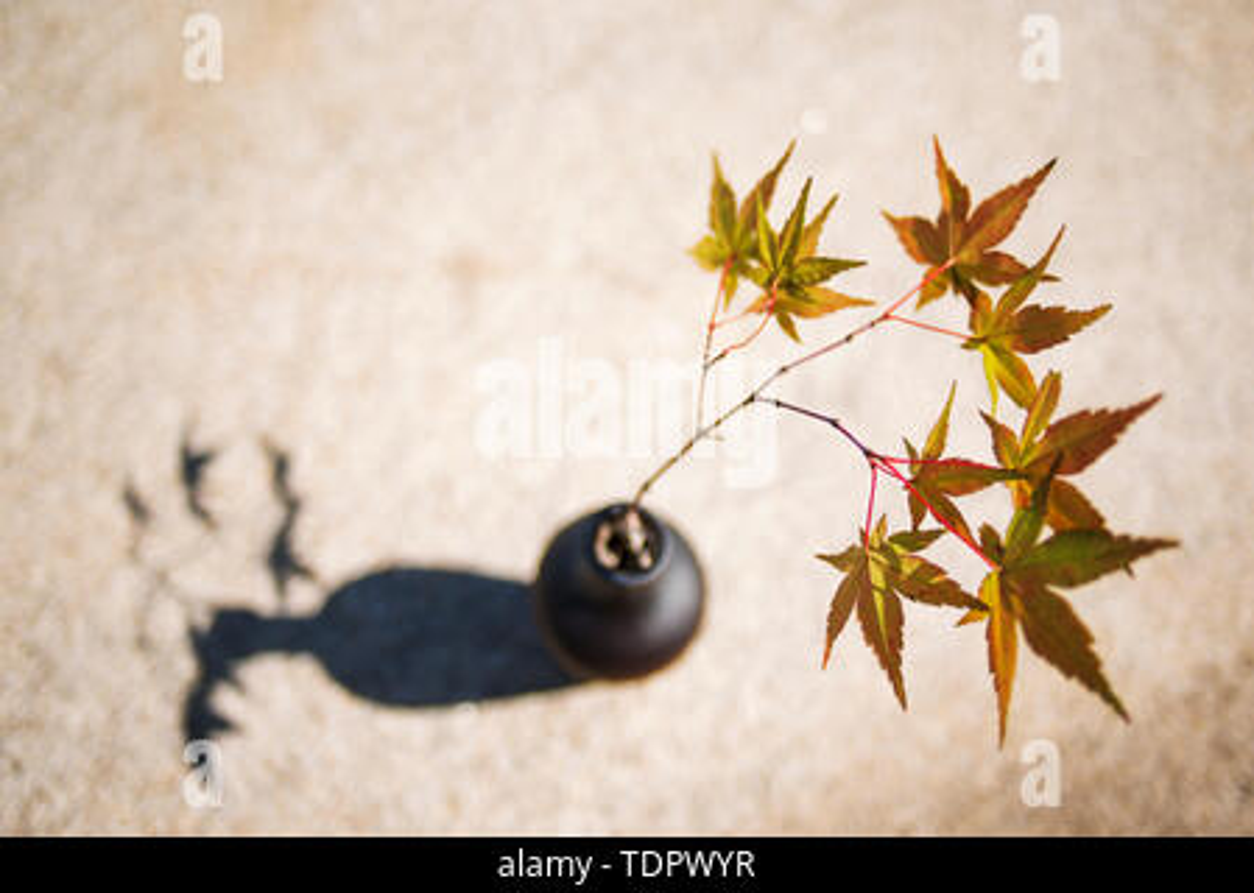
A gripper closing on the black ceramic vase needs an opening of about 82 millimeters.
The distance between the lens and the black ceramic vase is 454 millimeters.
